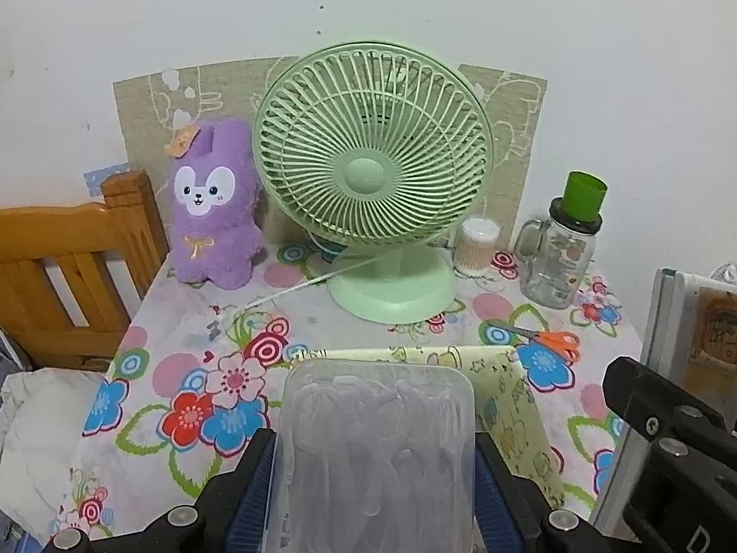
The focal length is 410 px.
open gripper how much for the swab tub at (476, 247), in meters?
0.062 meters
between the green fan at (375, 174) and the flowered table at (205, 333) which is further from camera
the flowered table
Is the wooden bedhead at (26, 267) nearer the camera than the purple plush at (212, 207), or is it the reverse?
the purple plush
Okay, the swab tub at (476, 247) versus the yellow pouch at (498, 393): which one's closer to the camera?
the yellow pouch
